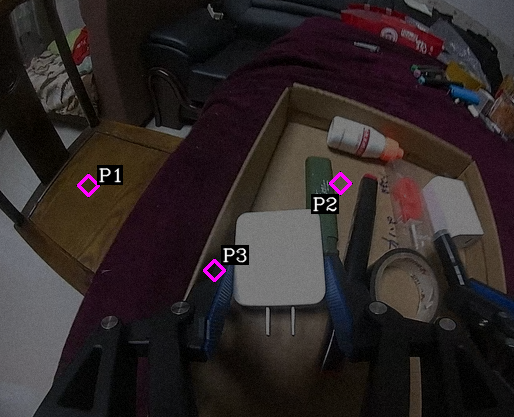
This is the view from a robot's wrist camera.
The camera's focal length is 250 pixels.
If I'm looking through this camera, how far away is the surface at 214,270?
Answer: About 10.6 cm.
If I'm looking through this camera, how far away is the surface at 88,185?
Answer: About 48.3 cm.
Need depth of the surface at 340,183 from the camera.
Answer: About 18.2 cm.
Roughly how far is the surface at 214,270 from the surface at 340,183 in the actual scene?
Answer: About 12.2 cm.
